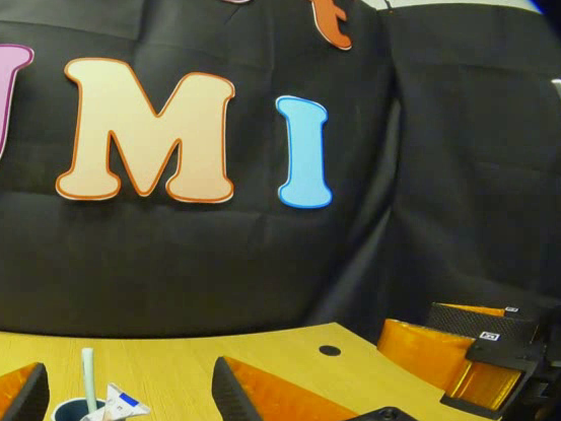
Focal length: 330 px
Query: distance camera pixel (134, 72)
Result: 51.2 centimetres
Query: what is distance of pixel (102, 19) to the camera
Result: 46.8 centimetres
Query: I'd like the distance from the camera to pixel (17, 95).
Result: 37.8 centimetres
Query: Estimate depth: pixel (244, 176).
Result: 67.1 centimetres
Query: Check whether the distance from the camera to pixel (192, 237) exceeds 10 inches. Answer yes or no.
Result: yes
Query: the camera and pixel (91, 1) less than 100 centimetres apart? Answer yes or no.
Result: yes
